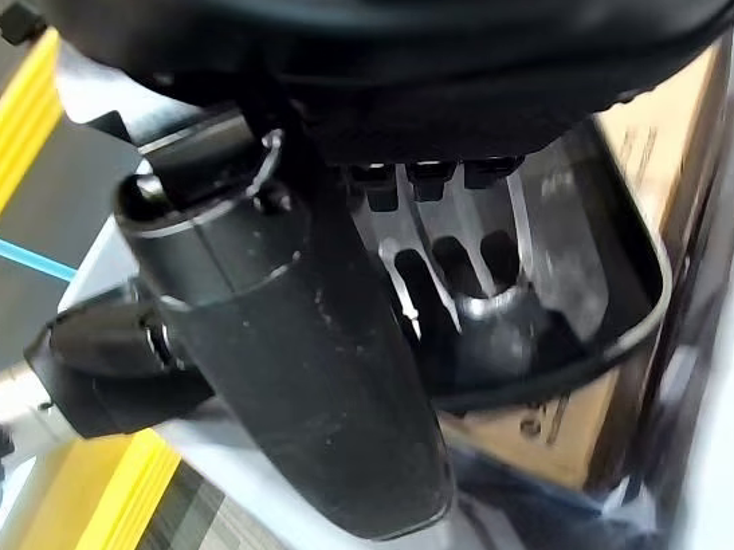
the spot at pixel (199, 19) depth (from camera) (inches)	2
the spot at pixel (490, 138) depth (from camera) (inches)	3
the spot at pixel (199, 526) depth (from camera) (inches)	33
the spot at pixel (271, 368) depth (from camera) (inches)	2
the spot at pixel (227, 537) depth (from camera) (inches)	31
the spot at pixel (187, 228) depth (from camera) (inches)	2
